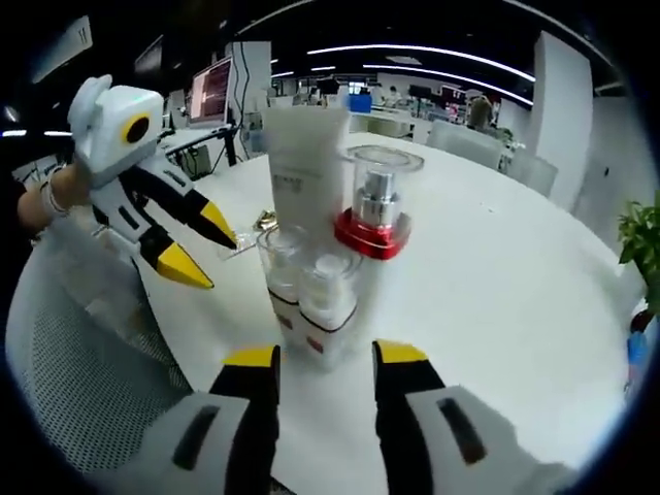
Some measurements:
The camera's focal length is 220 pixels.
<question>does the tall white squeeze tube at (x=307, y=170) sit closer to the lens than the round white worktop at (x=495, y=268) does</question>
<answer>Yes</answer>
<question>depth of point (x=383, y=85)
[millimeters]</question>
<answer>4061</answer>
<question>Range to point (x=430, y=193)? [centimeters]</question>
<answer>45.1</answer>
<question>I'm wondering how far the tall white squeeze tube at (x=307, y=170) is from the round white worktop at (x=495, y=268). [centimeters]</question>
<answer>31.7</answer>
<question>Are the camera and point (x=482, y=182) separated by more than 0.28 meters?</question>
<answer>Yes</answer>
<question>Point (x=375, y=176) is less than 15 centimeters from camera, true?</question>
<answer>Yes</answer>
